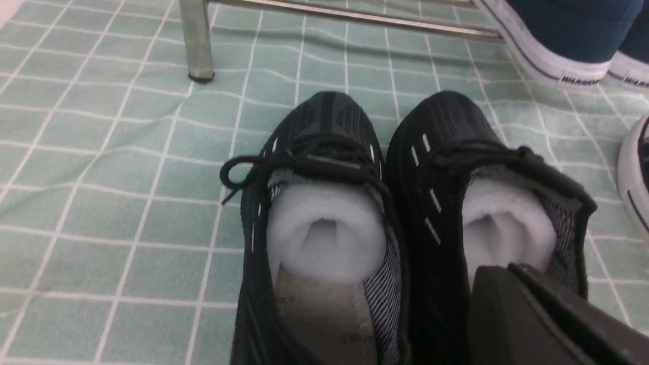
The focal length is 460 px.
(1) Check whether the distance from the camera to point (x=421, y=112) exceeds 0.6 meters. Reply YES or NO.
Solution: NO.
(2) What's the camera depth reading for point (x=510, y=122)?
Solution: The camera is 0.440 meters from point (x=510, y=122).
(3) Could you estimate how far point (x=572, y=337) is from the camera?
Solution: Close to 0.088 meters.
